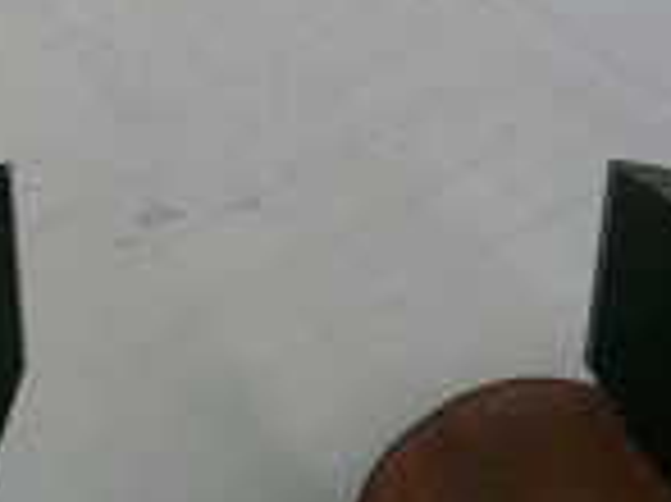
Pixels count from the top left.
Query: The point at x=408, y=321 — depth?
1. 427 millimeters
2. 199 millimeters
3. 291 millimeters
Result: 2
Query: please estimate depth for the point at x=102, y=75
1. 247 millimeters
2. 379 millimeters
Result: 1
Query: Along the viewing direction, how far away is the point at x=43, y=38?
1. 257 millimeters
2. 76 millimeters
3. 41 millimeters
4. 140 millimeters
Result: 1
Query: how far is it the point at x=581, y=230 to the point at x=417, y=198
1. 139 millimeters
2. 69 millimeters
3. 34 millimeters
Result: 3
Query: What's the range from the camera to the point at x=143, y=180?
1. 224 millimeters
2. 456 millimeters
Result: 1
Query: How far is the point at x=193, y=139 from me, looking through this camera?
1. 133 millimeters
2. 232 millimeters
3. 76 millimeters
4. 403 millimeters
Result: 2
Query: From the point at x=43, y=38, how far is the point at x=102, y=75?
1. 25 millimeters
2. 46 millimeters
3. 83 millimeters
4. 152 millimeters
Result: 1
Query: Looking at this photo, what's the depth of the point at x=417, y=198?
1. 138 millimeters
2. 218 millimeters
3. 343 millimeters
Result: 2
